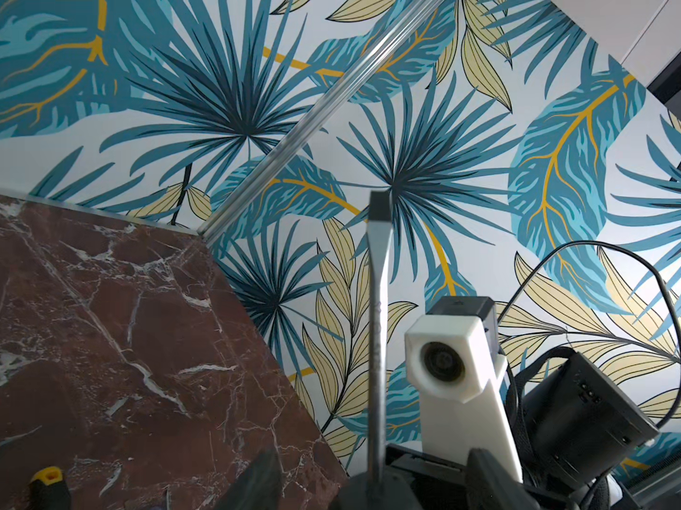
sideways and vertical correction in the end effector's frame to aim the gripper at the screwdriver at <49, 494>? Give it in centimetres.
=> 30.3 cm left; 21.3 cm down
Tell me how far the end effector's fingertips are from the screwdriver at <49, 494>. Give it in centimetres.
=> 38.9 cm
